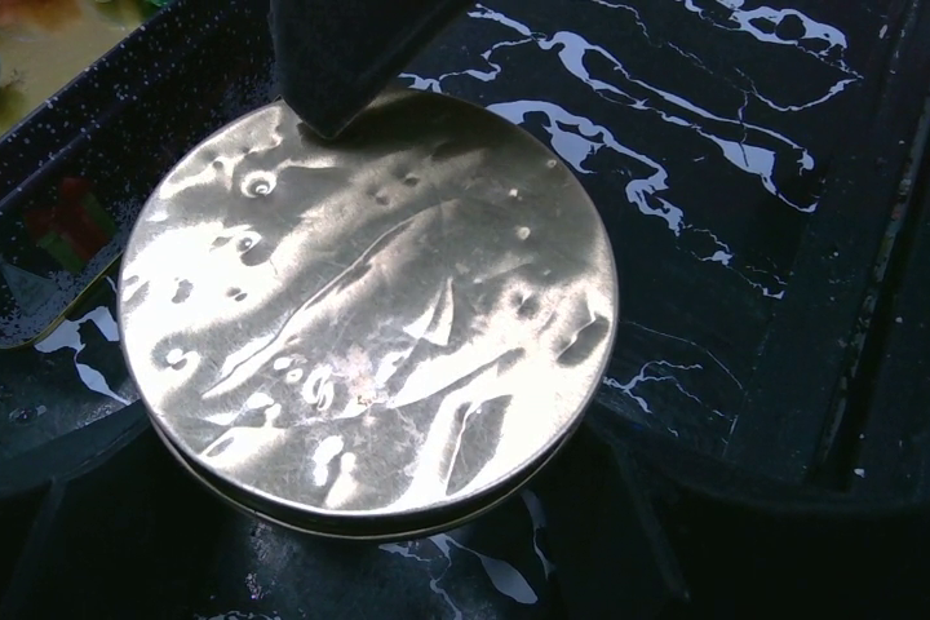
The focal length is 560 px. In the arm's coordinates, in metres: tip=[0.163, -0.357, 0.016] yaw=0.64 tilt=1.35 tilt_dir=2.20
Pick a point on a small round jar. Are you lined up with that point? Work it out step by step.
Small round jar: at (368, 283)
Going straight down, the gripper lands at: (374, 381)
Gap right in the image ≈ -0.003 m
Gap up in the image ≈ -0.007 m (as if seen from straight overhead; perspective puts the point's pixel above the landing spot)
Image right, in the arm's axes = (cos(yaw), sin(yaw)) = (cos(0.64), sin(0.64)) = (0.802, 0.597)
Image up, in the arm's axes = (-sin(yaw), cos(yaw)) = (-0.597, 0.802)
Move = gap right * image right + gap up * image up = -0.003 * (0.802, 0.597) + (-0.007) * (-0.597, 0.802) = (0.002, -0.007) m
Target = tip + move = (0.163, -0.357) + (0.002, -0.007) = (0.165, -0.364) m
Distance to move = sqrt(0.002^2 + (-0.007)^2) = 0.007 m
Lined up (within 0.02 m)? 0.007 < 0.02, so yes
